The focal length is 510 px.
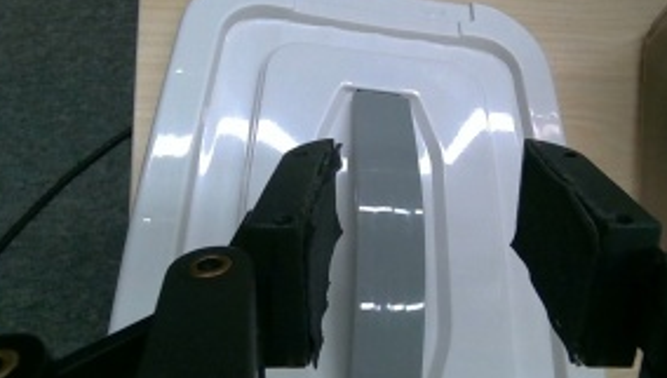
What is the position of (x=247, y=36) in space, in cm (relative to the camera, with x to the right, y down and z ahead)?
(-3.7, -6.7, 22.4)

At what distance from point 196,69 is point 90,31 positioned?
2.606ft

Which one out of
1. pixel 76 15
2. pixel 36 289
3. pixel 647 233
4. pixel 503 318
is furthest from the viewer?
pixel 76 15

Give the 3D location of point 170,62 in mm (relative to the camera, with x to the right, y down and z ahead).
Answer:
(-65, -51, 210)

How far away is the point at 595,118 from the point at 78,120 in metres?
0.794

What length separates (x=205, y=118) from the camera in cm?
20.7

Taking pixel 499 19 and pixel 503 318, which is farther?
pixel 499 19

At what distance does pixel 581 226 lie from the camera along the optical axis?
2.78 inches

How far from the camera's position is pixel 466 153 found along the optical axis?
21.8cm

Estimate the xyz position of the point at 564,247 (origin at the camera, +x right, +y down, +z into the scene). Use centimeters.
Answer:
(3.6, 0.9, 7.6)

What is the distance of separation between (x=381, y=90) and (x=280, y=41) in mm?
50

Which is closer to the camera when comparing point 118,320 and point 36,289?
point 118,320

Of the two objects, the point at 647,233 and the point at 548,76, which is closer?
the point at 647,233

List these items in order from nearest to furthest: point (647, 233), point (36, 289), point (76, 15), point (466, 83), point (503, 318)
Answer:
point (647, 233) < point (503, 318) < point (466, 83) < point (36, 289) < point (76, 15)

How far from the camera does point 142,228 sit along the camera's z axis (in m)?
0.185

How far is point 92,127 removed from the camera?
32.73 inches

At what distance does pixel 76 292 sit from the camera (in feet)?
2.459

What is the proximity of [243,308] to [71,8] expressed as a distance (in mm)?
996

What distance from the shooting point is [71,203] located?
0.788 meters

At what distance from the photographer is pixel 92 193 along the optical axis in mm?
797

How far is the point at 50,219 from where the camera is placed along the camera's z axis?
776 mm

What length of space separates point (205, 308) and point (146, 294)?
12.3 centimetres

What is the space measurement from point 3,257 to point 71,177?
13.5 centimetres
